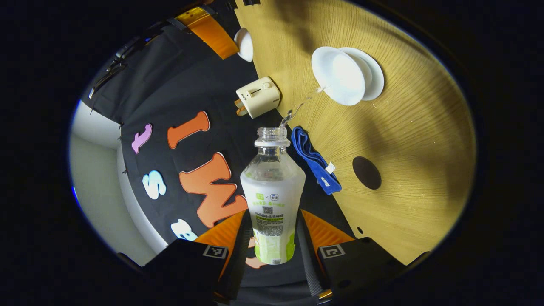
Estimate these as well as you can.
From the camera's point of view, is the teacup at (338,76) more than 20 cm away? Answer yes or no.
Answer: no
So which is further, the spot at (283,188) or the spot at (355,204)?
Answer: the spot at (355,204)
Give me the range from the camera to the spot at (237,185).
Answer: 57.7 cm
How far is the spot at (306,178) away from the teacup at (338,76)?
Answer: 52.7 cm
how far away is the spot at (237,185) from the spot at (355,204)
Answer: 49.1 cm
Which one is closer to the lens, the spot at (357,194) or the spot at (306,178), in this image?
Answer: the spot at (357,194)
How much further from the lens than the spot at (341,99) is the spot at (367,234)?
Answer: 23.1 cm
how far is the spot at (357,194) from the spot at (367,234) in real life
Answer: 28.1 cm
